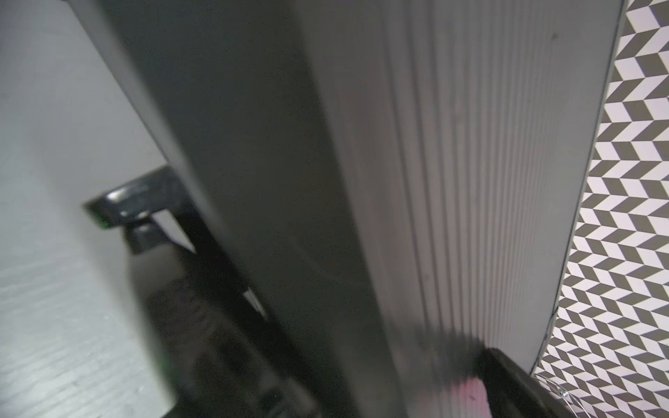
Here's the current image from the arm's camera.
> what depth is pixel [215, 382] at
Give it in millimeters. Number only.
62
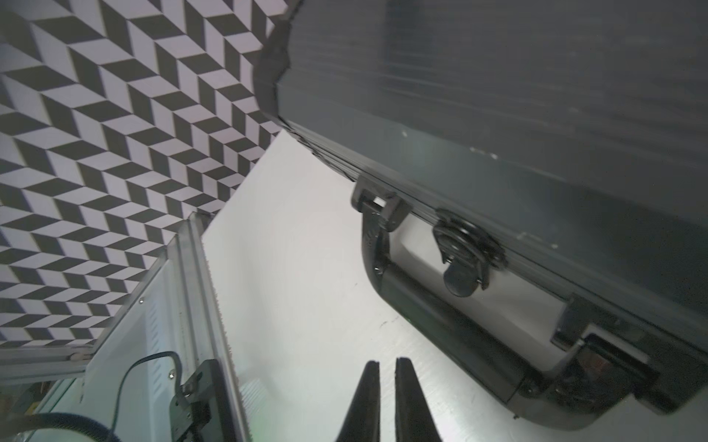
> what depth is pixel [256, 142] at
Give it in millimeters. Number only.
352
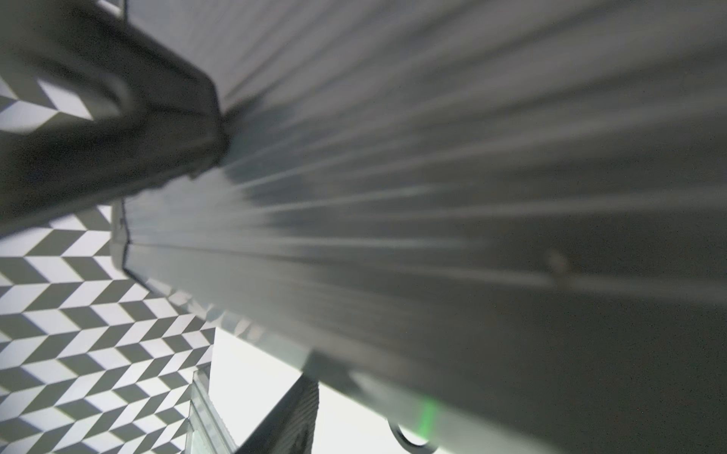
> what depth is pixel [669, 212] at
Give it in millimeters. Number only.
45
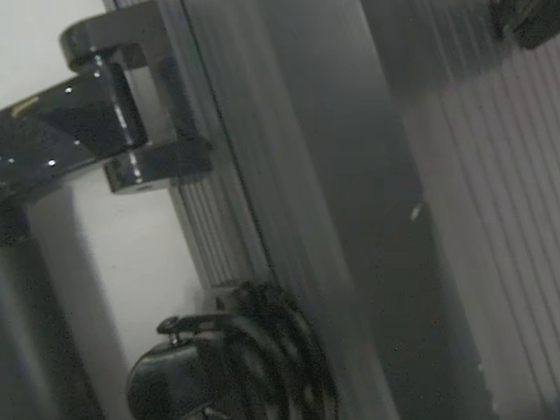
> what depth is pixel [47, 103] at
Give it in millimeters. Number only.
100
